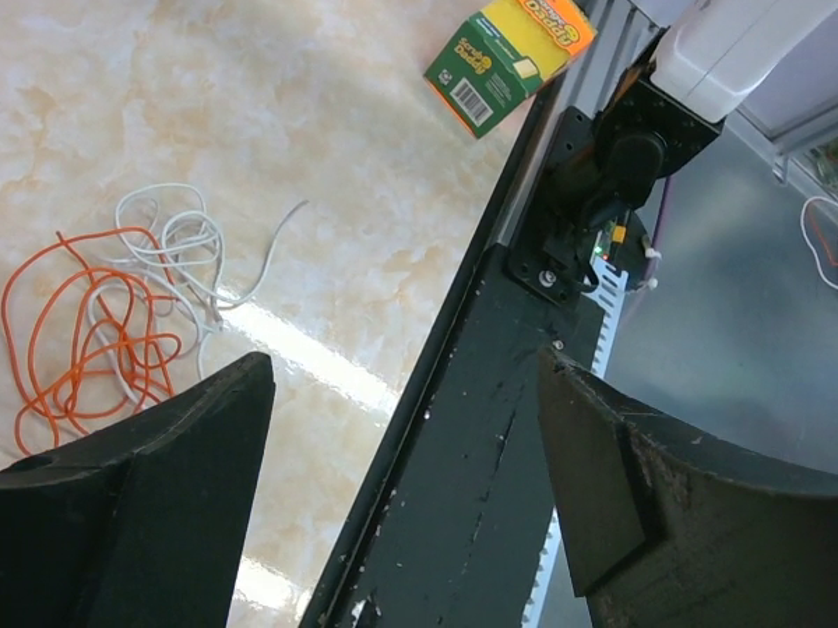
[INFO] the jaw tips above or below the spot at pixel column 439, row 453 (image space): above
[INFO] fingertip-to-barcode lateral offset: 48 mm right
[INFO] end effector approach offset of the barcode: 317 mm
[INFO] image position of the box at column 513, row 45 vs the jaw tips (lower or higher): higher
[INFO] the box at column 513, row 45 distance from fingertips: 335 mm
